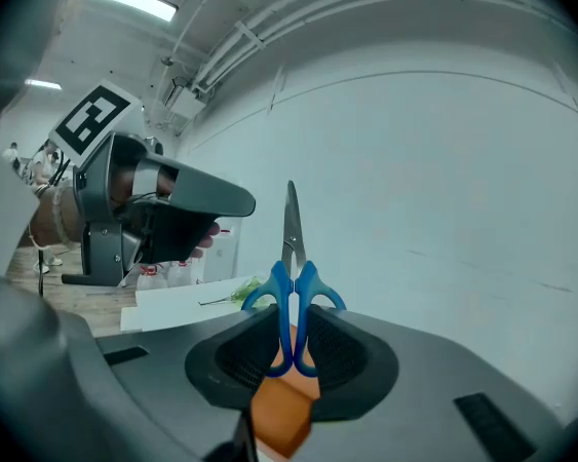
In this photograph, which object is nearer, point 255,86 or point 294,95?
point 294,95

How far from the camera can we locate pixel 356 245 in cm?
73.1

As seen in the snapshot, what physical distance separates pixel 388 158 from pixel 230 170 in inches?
58.08

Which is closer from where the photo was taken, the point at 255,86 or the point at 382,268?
the point at 382,268

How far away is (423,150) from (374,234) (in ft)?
1.606

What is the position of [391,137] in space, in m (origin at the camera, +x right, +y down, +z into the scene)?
(0.536, -0.492, 0.644)

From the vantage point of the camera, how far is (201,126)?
2.497m

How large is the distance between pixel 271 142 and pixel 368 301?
132.4 cm

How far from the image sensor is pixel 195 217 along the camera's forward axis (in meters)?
0.140

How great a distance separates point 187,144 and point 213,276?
3397 millimetres

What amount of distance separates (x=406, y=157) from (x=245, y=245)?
49.47 inches

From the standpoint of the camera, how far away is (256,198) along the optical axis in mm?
1246

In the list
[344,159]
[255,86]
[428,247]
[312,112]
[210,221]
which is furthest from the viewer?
[255,86]

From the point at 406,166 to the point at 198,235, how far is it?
858 millimetres

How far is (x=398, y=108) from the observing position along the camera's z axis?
24.05 inches

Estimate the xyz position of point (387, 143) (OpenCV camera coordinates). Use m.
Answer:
(0.512, -0.458, 0.659)

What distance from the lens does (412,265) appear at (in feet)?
1.851

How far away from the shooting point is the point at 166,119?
9.474 feet

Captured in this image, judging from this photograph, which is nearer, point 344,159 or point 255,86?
point 344,159

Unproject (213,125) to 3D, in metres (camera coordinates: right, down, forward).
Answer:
(-1.259, -1.725, 2.117)

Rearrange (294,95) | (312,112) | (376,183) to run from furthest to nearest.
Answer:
(294,95) → (312,112) → (376,183)

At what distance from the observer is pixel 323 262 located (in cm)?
83.6

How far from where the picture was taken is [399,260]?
0.601m
